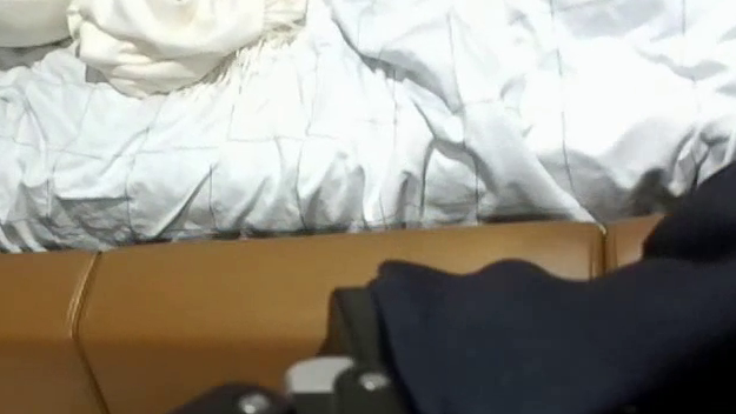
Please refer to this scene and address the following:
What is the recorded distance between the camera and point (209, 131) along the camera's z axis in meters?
1.433

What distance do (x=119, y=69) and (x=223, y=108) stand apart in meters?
0.244

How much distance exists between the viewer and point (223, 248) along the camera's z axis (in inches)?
40.75

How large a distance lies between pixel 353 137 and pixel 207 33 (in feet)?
1.166

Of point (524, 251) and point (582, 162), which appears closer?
point (524, 251)

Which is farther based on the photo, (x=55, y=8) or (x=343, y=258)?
(x=55, y=8)

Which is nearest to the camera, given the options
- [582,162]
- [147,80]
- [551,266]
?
[551,266]

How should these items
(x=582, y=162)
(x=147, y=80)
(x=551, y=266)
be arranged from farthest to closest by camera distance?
(x=147, y=80) → (x=582, y=162) → (x=551, y=266)

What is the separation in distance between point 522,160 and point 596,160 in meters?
0.093

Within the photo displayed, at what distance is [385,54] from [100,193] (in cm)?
52.3

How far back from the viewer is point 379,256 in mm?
969

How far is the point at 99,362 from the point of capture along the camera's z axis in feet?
3.359

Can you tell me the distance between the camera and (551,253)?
3.037 ft

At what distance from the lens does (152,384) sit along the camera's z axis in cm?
102.4

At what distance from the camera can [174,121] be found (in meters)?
1.477

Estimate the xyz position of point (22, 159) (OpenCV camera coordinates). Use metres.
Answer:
(-0.634, -0.091, 1.526)

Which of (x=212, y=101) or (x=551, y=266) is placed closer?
(x=551, y=266)

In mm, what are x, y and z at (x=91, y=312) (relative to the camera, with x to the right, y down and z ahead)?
(-342, 130, 1028)

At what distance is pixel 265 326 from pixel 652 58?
643mm

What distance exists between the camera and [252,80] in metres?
1.470

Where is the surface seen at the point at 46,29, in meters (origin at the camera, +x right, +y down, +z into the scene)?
(-0.630, -0.351, 1.648)

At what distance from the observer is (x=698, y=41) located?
119.7 centimetres

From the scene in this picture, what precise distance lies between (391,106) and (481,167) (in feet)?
0.572
